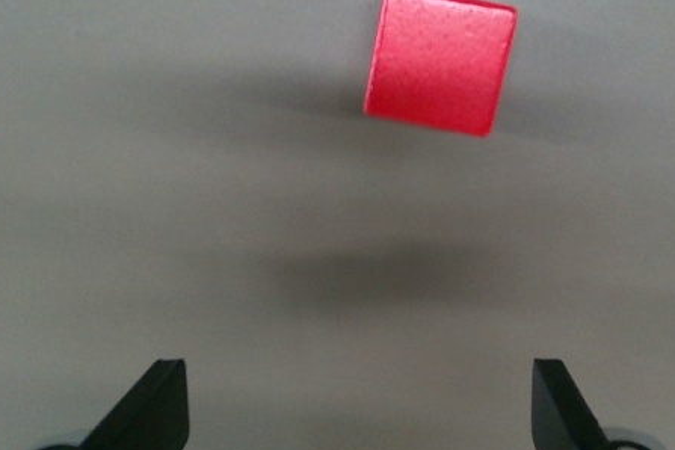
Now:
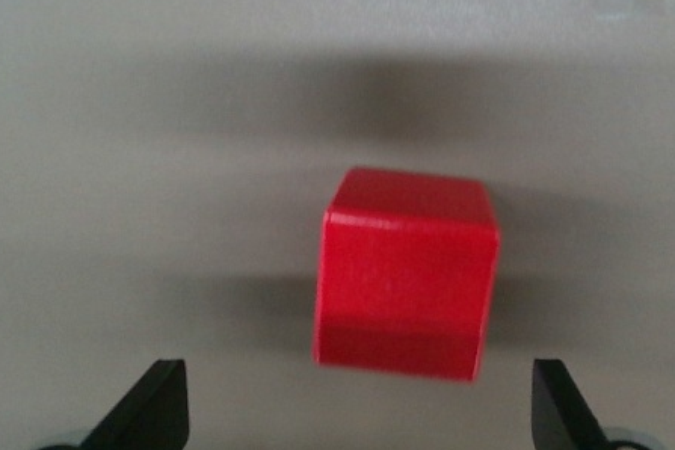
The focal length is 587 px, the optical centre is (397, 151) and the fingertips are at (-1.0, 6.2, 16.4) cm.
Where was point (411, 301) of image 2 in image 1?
[445, 64]
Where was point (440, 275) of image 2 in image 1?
[468, 45]
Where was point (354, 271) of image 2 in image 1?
[402, 37]
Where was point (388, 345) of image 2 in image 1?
[424, 102]
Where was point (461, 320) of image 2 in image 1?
[482, 82]
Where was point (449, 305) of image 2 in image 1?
[473, 70]
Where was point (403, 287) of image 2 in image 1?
[440, 53]
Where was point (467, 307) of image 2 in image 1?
[488, 72]
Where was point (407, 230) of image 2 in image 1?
[446, 6]
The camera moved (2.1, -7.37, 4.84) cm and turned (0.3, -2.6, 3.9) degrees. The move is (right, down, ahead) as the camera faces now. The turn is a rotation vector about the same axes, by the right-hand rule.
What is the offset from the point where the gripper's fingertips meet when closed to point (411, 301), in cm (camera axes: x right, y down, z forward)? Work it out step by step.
In image 1: (445, 64)
Lens distortion: small
Without the rotation = (445, 64) rotated by (-0.3, 2.6, -3.9) degrees = (466, 63)
Parallax in y = 63 - 301 = -238 px
Pixels from centre = 63 - 151 = -88 px
Depth = (focal length * move down - pixels from centre * move ahead) / parallax = (587 * (-7.37) - (-88) * 4.84) / (-238) = (-4326.19 - (-425.92)) / (-238) = -3900.27 / (-238) = 16.4 cm
Right of the camera = (x - centre x) * depth / focal length = (411 - 397) * 16.4 / 587 = 0.4 cm
Down from the camera = (y - centre y) * depth / focal length = (301 - 151) * 16.4 / 587 = 4.2 cm
Offset = (right, down, depth) - fingertips = (0.4, 4.2, 16.4) - (-1.0, 6.2, 16.4) = (1.4, -2.0, 0.0) cm
Would the fingertips close on that exact spot? no
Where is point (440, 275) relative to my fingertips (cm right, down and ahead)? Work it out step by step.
In image 1: (468, 45)
Lens distortion: small
Without the rotation = (468, 45) rotated by (-0.3, 2.6, -3.9) degrees = (488, 42)
Parallax in y = 42 - 275 = -233 px
Pixels from centre = 42 - 151 = -109 px
Depth = (focal length * move down - pixels from centre * move ahead) / parallax = (587 * (-7.37) - (-109) * 4.84) / (-233) = (-4326.19 - (-527.56)) / (-233) = -3798.63 / (-233) = 16.3 cm
Right of the camera = (x - centre x) * depth / focal length = (440 - 397) * 16.3 / 587 = 1.2 cm
Down from the camera = (y - centre y) * depth / focal length = (275 - 151) * 16.3 / 587 = 3.4 cm
Offset = (right, down, depth) - fingertips = (1.2, 3.4, 16.3) - (-1.0, 6.2, 16.4) = (2.2, -2.8, -0.1) cm
Would the fingertips close on that exact spot? no
